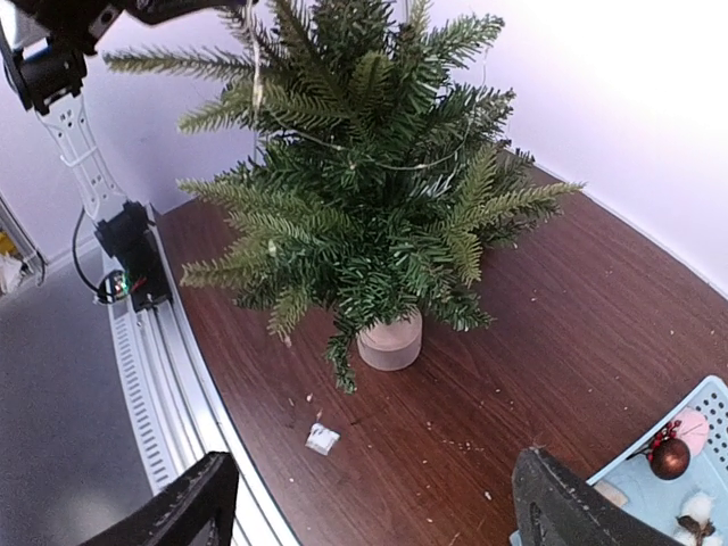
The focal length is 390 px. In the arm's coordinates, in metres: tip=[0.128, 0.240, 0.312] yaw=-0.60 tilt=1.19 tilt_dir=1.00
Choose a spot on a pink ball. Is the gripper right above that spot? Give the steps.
Pink ball: pixel (688, 427)
Spot straight below the gripper: (397, 544)
Gap right in the image ~ 0.331 m
Gap up in the image ~ 0.059 m
Image right, in the arm's axes = (cos(yaw), sin(yaw)) = (cos(-0.60), sin(-0.60)) = (0.825, -0.565)
Image up, in the arm's axes = (-sin(yaw), cos(yaw)) = (0.565, 0.825)
Move = gap right * image right + gap up * image up = 0.331 * (0.825, -0.565) + 0.059 * (0.565, 0.825) = (0.306, -0.138) m
Goal = tip + move = (0.128, 0.240) + (0.306, -0.138) = (0.434, 0.102) m
Length of the move = sqrt(0.306**2 + (-0.138)**2) = 0.336 m
Lined up (within 0.02 m)? 0.336 >= 0.02, so no
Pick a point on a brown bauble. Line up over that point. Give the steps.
Brown bauble: pixel (671, 455)
Spot straight below the gripper: (397, 544)
Gap right in the image ~ 0.297 m
Gap up in the image ~ 0.035 m
Image right, in the arm's axes = (cos(yaw), sin(yaw)) = (cos(-0.60), sin(-0.60)) = (0.825, -0.565)
Image up, in the arm's axes = (-sin(yaw), cos(yaw)) = (0.565, 0.825)
Move = gap right * image right + gap up * image up = 0.297 * (0.825, -0.565) + 0.035 * (0.565, 0.825) = (0.265, -0.139) m
Goal = tip + move = (0.128, 0.240) + (0.265, -0.139) = (0.393, 0.101) m
Length of the move = sqrt(0.265**2 + (-0.139)**2) = 0.299 m
Lined up before moving (within 0.02 m)? 0.299 >= 0.02, so no
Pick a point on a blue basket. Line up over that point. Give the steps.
Blue basket: pixel (655, 499)
Spot straight below the gripper: (397, 544)
Gap right in the image ~ 0.288 m
Gap up in the image ~ -0.004 m
Image right, in the arm's axes = (cos(yaw), sin(yaw)) = (cos(-0.60), sin(-0.60)) = (0.825, -0.565)
Image up, in the arm's axes = (-sin(yaw), cos(yaw)) = (0.565, 0.825)
Move = gap right * image right + gap up * image up = 0.288 * (0.825, -0.565) + (-0.004) * (0.565, 0.825) = (0.235, -0.166) m
Goal = tip + move = (0.128, 0.240) + (0.235, -0.166) = (0.363, 0.074) m
Length of the move = sqrt(0.235**2 + (-0.166)**2) = 0.288 m
Lined up before moving (within 0.02 m)? 0.288 >= 0.02, so no
